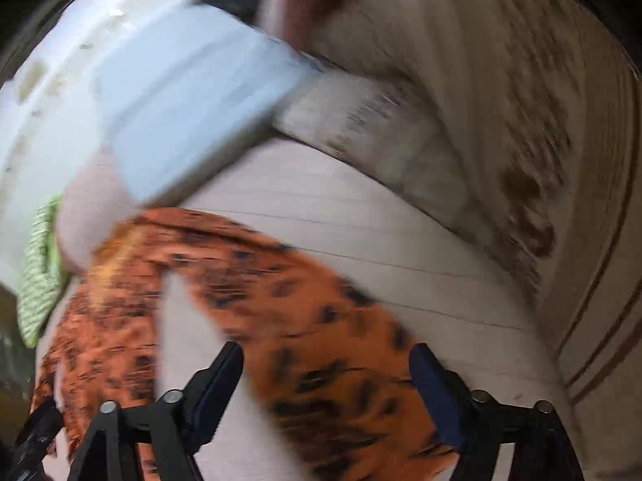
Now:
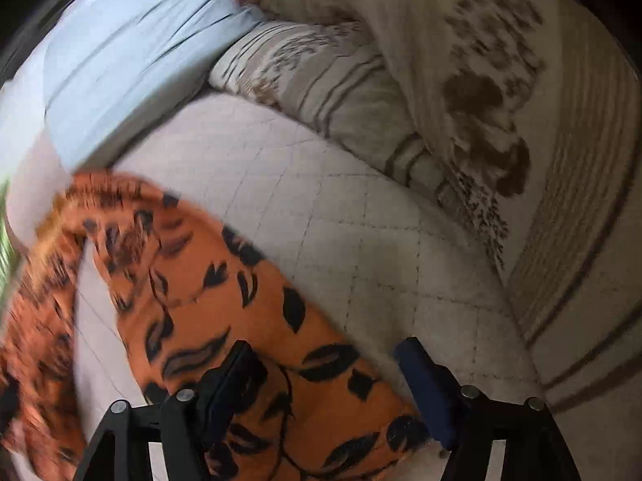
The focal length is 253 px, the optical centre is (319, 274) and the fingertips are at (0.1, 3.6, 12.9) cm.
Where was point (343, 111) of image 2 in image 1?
[415, 175]
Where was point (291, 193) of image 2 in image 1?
[379, 246]
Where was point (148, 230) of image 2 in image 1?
[250, 270]
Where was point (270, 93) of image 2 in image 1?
[347, 151]
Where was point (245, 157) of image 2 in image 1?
[333, 211]
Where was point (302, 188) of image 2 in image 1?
[387, 242]
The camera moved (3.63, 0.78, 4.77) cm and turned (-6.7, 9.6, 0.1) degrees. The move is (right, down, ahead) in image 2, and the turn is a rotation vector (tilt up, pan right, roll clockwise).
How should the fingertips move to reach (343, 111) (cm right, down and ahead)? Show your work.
In image 1: (415, 175)
Lens distortion: too large to triangulate
Depth ≈ 16.3 cm
Right of the camera ≈ 1.9 cm
Down from the camera ≈ -12.5 cm
Offset = (right, down, depth) - fingertips = (1.9, -12.5, 16.3) - (0.1, 3.6, 12.9) = (1.8, -16.1, 3.4) cm
Between the fingers? no
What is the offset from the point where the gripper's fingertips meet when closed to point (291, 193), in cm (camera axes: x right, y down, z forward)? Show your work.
In image 1: (379, 246)
Lens distortion: too large to triangulate
Depth ≈ 17.6 cm
Right of the camera ≈ -2.0 cm
Down from the camera ≈ -5.9 cm
Offset = (right, down, depth) - fingertips = (-2.0, -5.9, 17.6) - (0.1, 3.6, 12.9) = (-2.1, -9.5, 4.7) cm
Between the fingers? no
